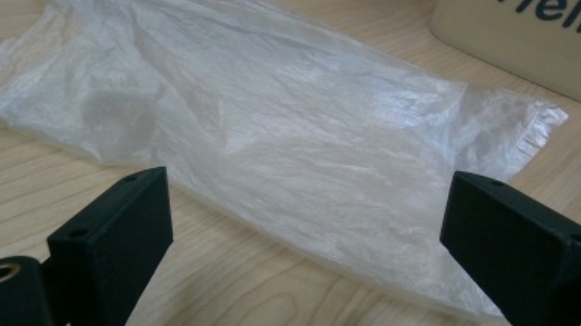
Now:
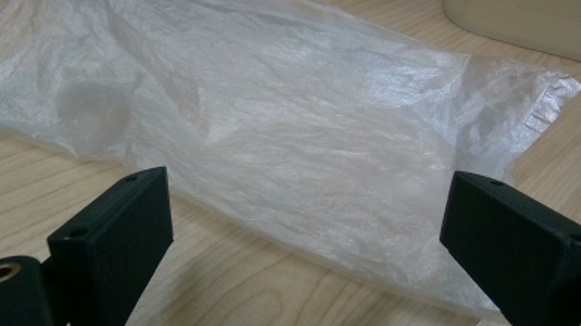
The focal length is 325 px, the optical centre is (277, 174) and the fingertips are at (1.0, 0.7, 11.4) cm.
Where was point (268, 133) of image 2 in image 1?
[283, 146]
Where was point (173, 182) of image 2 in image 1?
[196, 188]
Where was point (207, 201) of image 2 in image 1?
[227, 207]
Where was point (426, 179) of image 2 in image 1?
[428, 195]
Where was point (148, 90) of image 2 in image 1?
[170, 101]
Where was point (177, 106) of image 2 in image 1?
[197, 117]
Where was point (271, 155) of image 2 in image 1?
[286, 167]
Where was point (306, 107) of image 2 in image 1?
[317, 125]
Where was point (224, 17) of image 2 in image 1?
[242, 37]
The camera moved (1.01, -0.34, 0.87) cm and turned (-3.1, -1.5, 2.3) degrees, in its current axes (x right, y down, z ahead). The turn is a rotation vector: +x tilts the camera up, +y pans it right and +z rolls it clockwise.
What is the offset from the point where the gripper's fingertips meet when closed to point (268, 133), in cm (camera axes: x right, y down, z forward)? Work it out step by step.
Match in image 1: (283, 146)
Lens distortion: small
Corrected for the turn = (283, 146) rotated by (3.1, 1.5, -2.3) degrees = (290, 128)
Shift in x = 290 - 268 = 22 px
Pixels from centre = 290 - 277 = 13 px
Depth = (focal length · move right - pixels from centre · move ahead) / shift = (325 · 1.01 - 13 · 0.87) / 22 = (328.25 - 11.31) / 22 = 316.94 / 22 = 14.4 cm
Right of the camera = (x - centre x) · depth / focal length = (268 - 277) · 14.4 / 325 = -0.4 cm
Down from the camera = (y - centre y) · depth / focal length = (133 - 174) · 14.4 / 325 = -1.8 cm
Offset = (right, down, depth) - fingertips = (-0.4, -1.8, 14.4) - (1.0, 0.7, 11.4) = (-1.4, -2.5, 3.0) cm
Between the fingers? no
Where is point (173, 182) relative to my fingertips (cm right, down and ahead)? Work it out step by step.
Match in image 1: (196, 188)
Lens distortion: small
Corrected for the turn = (196, 188) rotated by (3.1, 1.5, -2.3) degrees = (205, 173)
Shift in x = 205 - 173 = 32 px
Pixels from centre = 205 - 277 = -72 px
Depth = (focal length · move right - pixels from centre · move ahead) / shift = (325 · 1.01 - (-72) · 0.87) / 32 = (328.25 - (-62.64)) / 32 = 390.89 / 32 = 12.2 cm
Right of the camera = (x - centre x) · depth / focal length = (173 - 277) · 12.2 / 325 = -3.9 cm
Down from the camera = (y - centre y) · depth / focal length = (182 - 174) · 12.2 / 325 = 0.3 cm
Offset = (right, down, depth) - fingertips = (-3.9, 0.3, 12.2) - (1.0, 0.7, 11.4) = (-4.9, -0.4, 0.8) cm
Between the fingers? maybe
